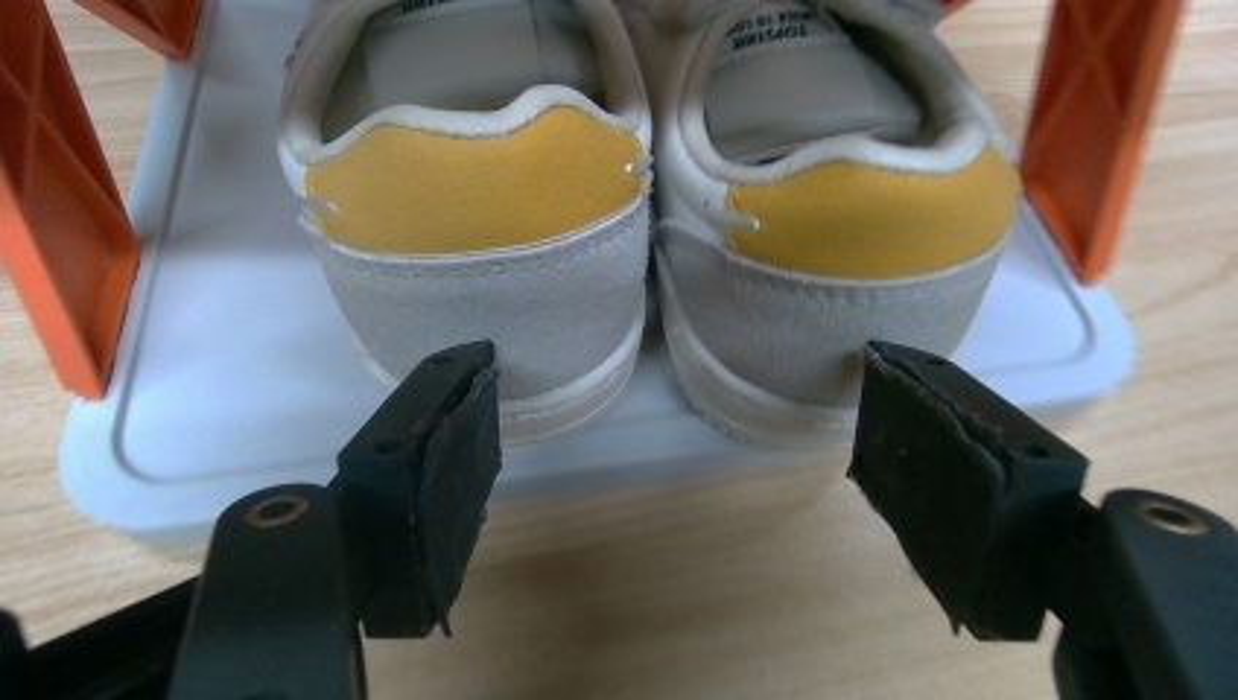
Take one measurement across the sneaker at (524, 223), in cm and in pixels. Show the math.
Real size: about 6.0 cm
Edge pixels: (305, 223), (649, 223)
Size in pixels = 649 - 305 = 344 px
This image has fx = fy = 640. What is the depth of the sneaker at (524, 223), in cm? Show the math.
Distance from the camera = focal length * real size / size in pixels = 640 * 6.0 / 344 = 11.2 cm
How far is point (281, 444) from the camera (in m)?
0.13
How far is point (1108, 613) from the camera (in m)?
0.06
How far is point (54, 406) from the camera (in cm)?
14.1
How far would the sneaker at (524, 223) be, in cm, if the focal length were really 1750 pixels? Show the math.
Distance from the camera = focal length * real size / size in pixels = 1750 * 6.0 / 344 = 30.5 cm
